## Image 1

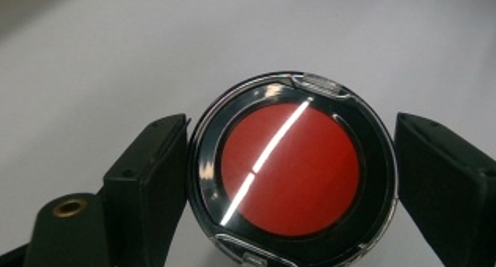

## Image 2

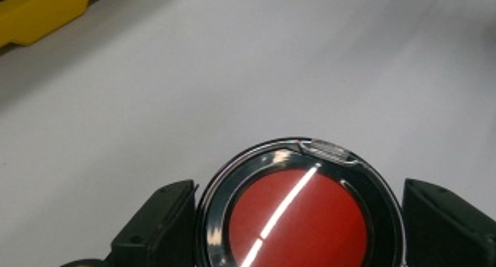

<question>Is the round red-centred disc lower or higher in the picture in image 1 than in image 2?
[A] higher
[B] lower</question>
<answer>A</answer>
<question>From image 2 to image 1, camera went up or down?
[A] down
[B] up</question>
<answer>A</answer>
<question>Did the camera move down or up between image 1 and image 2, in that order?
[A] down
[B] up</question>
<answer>B</answer>
